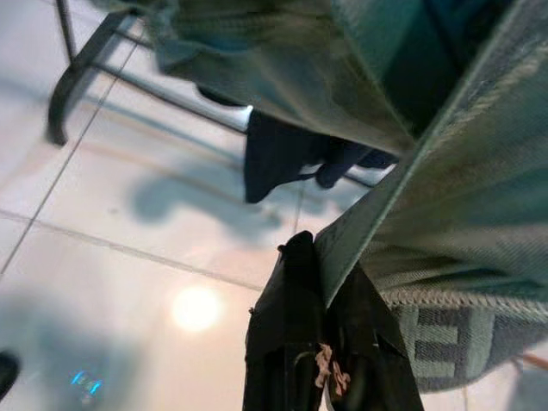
Does the camera see the spot at (279, 221) at a greater distance than the spot at (380, 345)?
Options: No | Yes

Yes

Please tell me the depth of the spot at (11, 351) as seen from the camera.
Options: 0.995 m | 0.542 m

0.542 m

How far is the spot at (55, 243) away from the spot at (11, 351)?
Options: 0.088 m | 0.177 m | 0.354 m

0.177 m

So how far away from us is the spot at (84, 268) in this picture?
Options: 1.262 m | 0.616 m | 2.587 m

0.616 m

Tell me by how much the spot at (312, 187) is farther from the camera than the spot at (315, 274).
Options: 1.586 m | 0.781 m

0.781 m

The spot at (55, 243) is how far from the camera?
Options: 0.614 m | 1.271 m | 2.631 m

0.614 m

